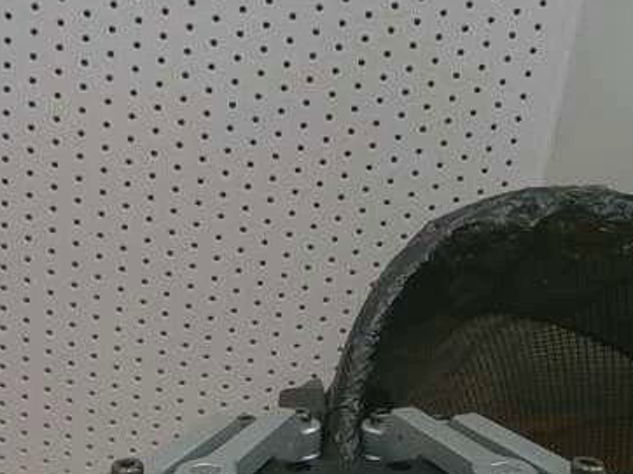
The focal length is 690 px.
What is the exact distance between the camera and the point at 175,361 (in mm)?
533

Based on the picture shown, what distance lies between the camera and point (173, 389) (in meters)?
0.539

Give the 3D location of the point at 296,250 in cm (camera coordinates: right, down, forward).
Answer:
(-1.6, 1.0, 51.7)

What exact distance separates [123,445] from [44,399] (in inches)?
2.82

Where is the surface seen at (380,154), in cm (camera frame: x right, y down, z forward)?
(4.5, -5.9, 50.3)

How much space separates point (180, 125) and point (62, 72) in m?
0.087

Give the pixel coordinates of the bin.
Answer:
(612, 338)

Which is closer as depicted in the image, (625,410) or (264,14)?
(625,410)

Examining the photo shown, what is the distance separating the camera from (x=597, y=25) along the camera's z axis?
3.346 feet

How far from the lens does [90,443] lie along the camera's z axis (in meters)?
0.546

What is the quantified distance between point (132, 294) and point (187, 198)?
0.086m

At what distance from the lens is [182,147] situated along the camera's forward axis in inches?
19.21

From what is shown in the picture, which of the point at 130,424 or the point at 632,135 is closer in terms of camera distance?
the point at 130,424

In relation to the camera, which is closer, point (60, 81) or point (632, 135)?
point (60, 81)

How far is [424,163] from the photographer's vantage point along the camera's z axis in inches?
19.99

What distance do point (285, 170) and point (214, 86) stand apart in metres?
0.077

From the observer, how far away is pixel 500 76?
1.626ft

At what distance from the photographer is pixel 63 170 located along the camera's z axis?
48.4 cm
